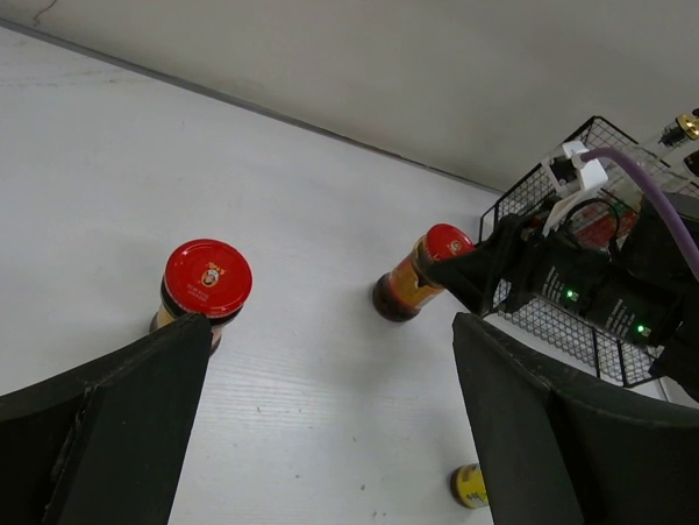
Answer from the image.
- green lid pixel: Not in this picture
- depth at the spot at pixel column 568, row 303: 378 mm
- red metal lid visible: Yes
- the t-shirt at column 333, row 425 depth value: Not in this picture
- the spot at pixel column 543, row 240 depth: 374 mm
